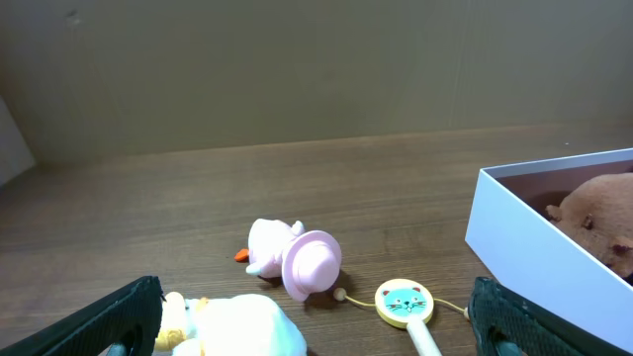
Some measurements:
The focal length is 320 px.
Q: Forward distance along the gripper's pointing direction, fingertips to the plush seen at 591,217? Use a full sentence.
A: The approach-axis offset between the TCP and the plush seen at 591,217 is 16.3 cm.
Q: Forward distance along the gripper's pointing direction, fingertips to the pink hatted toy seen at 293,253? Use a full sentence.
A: The approach-axis offset between the TCP and the pink hatted toy seen at 293,253 is 15.2 cm.
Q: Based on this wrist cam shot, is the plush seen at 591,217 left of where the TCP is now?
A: no
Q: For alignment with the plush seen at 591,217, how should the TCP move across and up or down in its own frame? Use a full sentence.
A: It's 23.8 cm to the right and 7.9 cm down in the gripper's frame.
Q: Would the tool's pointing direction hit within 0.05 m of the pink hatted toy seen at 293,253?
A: no
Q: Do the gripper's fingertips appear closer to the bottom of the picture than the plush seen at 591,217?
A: Yes.
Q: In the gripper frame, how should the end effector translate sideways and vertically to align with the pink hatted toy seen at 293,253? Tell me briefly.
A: You'd move 2.1 cm to the left and 11.0 cm down.
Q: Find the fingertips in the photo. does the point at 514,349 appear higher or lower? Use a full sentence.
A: In the photo, the point at 514,349 appears lower than the fingertips.
